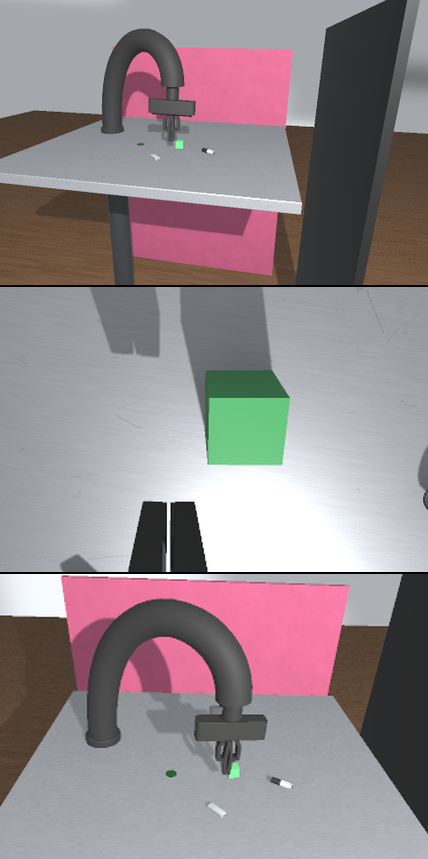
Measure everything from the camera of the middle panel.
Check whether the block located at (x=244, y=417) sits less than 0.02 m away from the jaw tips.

No.

